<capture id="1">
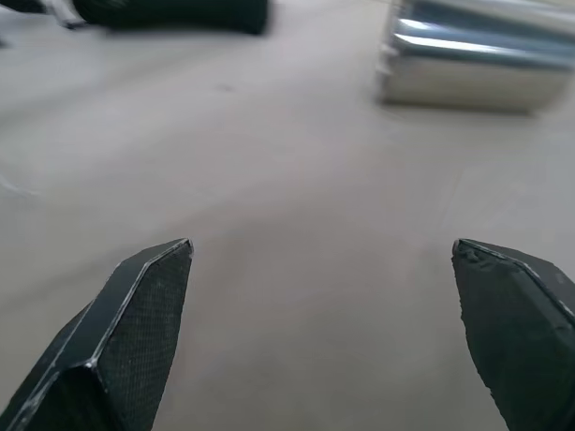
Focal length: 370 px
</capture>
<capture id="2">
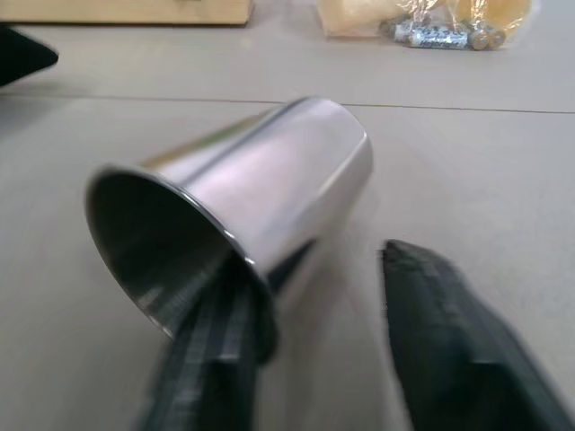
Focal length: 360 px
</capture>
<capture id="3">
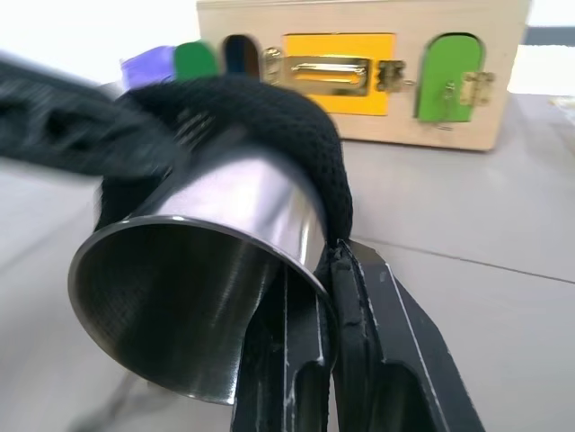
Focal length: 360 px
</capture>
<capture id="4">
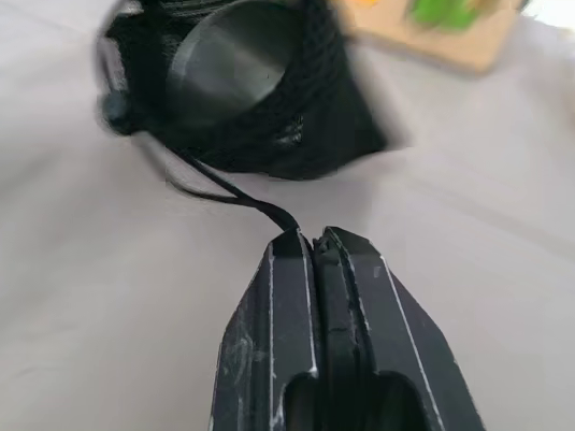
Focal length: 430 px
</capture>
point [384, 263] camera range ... 0.076 m
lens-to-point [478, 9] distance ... 0.308 m
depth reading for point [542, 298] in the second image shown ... 0.113 m
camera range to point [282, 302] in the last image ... 0.068 m
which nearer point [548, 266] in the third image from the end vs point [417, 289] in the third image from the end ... Point [417, 289] in the third image from the end
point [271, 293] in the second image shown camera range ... 0.074 m
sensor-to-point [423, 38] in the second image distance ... 0.308 m
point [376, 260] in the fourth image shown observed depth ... 0.077 m
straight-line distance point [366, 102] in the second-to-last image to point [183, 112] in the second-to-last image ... 0.276 m
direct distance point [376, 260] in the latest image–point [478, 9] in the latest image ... 0.306 m
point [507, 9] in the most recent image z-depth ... 0.303 m
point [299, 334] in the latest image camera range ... 0.063 m
